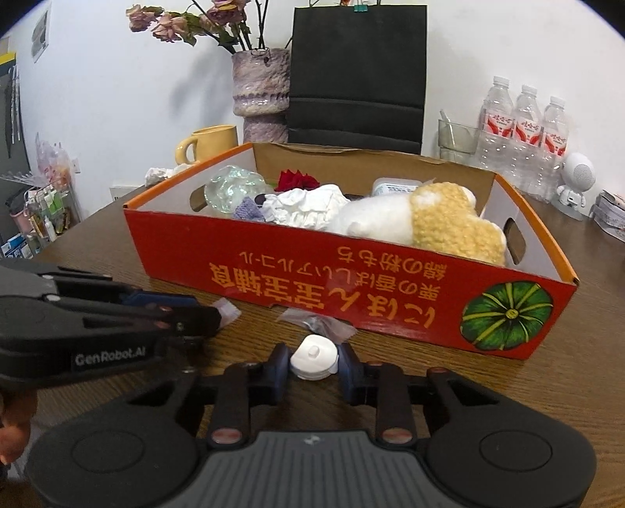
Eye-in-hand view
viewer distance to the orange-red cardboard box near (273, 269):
18.0 centimetres
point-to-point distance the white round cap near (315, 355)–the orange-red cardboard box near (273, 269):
6.0 centimetres
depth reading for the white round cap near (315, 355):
15.0 centimetres
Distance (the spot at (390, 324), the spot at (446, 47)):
57.3 centimetres
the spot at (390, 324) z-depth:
17.8 centimetres
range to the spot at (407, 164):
31.7 centimetres
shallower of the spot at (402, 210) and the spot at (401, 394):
the spot at (401, 394)
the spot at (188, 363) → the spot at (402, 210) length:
18.0 centimetres
